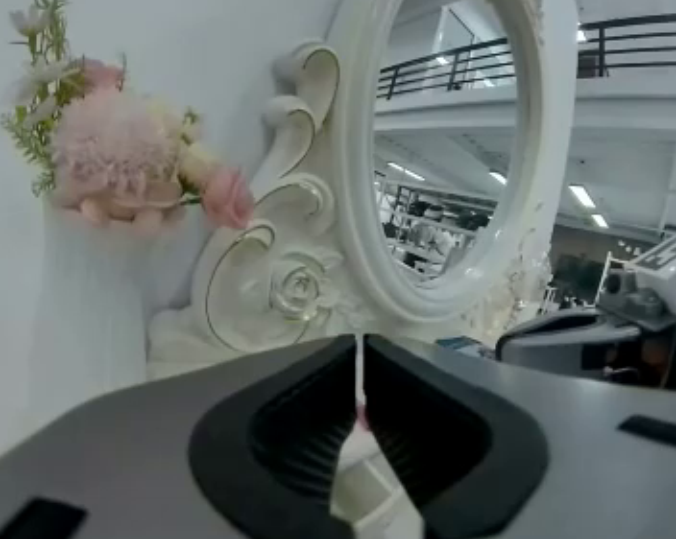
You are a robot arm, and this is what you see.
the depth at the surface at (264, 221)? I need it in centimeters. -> The depth is 26.3 centimeters.
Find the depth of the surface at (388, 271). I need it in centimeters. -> 35.3 centimeters from the camera.
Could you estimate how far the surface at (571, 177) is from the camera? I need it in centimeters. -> The depth is 326.6 centimeters.
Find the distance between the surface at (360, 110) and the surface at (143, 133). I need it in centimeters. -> That's roughly 20.1 centimeters.
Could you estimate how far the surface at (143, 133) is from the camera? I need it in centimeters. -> It's roughly 12.6 centimeters from the lens.
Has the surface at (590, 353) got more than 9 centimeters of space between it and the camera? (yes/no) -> Yes.
